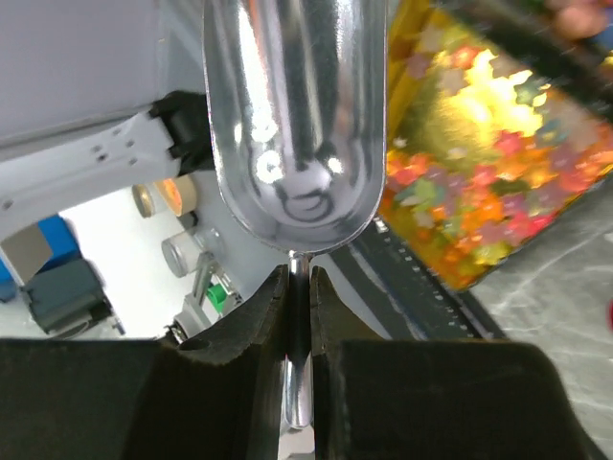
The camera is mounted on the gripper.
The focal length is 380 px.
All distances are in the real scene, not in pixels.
Input: how far away is pixel 491,300 from pixel 325,218
Output: Roughly 306mm.
Input: Which is the far one, pixel 361,310 or pixel 269,172?
Output: Pixel 361,310.
Input: Which object lies further away from the lens, pixel 325,218 or pixel 500,327?
Output: Pixel 500,327.
Input: Camera distance of pixel 491,300?
Output: Roughly 356mm.
Input: Tell me the distance from the viewpoint to pixel 112,212.
Output: Roughly 1304mm.
